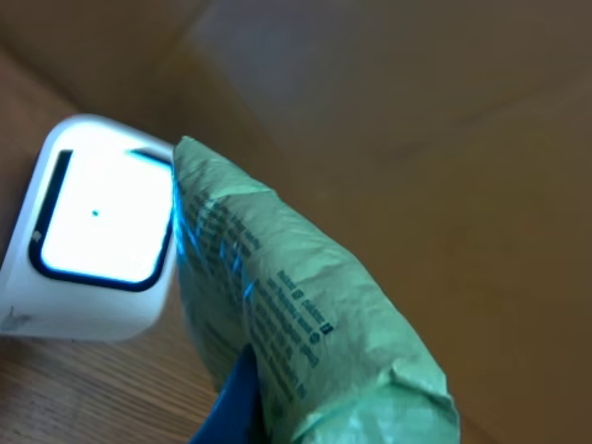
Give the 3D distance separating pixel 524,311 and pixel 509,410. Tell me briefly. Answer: The distance of pixel 524,311 from pixel 509,410 is about 225 millimeters.
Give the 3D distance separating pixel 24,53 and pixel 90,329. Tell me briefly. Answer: The distance of pixel 24,53 from pixel 90,329 is about 207 millimeters.
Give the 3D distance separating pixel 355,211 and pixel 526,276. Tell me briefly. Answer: The distance of pixel 355,211 from pixel 526,276 is about 141 millimeters.
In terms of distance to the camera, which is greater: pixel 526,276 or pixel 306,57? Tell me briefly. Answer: Between pixel 526,276 and pixel 306,57, the more distant from the lens is pixel 526,276.
